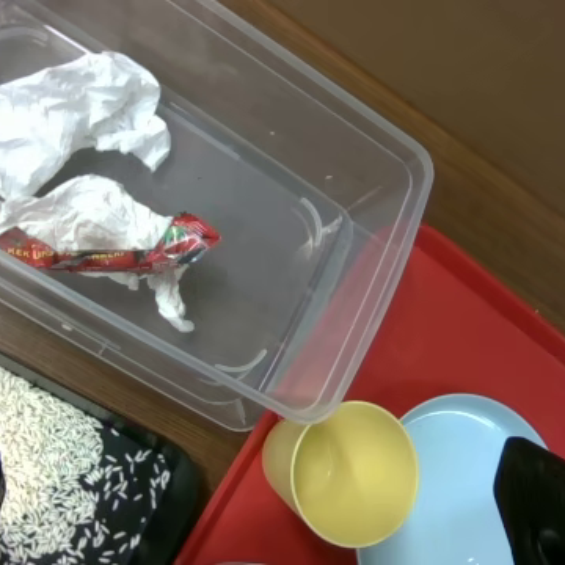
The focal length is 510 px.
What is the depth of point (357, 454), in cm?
32.0
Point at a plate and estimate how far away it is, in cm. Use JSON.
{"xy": [460, 426], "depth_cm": 39.5}
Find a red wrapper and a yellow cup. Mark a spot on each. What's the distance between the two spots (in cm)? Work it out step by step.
Red wrapper: pixel (192, 236), depth: about 30.3 cm
Yellow cup: pixel (341, 465), depth: about 32.5 cm
Difference across the image: about 17.1 cm
Depth difference = 32.5 - 30.3 = 2.2 cm
Distance = sqrt(difference across the image^2 + depth difference^2) = sqrt(17.1^2 + 2.2^2) = 17.2 cm
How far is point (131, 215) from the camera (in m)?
0.299
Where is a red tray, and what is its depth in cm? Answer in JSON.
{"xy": [463, 339], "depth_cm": 41.7}
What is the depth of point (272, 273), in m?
0.376
